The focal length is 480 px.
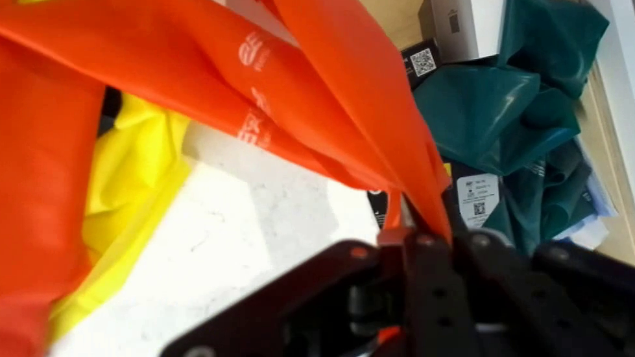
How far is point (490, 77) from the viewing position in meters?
0.395

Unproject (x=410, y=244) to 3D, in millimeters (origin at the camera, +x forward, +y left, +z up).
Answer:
(125, -25, -17)

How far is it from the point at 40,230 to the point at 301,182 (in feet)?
0.399

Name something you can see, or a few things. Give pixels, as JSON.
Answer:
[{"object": "yellow band", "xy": [133, 173]}]

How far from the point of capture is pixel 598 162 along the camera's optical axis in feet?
1.423

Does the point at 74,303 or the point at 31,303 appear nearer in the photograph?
the point at 31,303

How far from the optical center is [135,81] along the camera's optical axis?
0.178m

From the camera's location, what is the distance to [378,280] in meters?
0.121

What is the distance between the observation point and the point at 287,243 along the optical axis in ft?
0.851

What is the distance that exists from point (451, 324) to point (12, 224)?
19.7 centimetres

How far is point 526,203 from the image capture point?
0.426 metres

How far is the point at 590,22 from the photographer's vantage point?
0.380m

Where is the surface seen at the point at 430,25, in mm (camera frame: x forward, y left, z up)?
(447, -108, 146)

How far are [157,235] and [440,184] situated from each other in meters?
0.156

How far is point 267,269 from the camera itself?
0.259 m

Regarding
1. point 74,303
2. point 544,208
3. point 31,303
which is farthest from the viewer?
point 544,208

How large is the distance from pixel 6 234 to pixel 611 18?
431mm

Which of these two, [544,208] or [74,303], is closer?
[74,303]
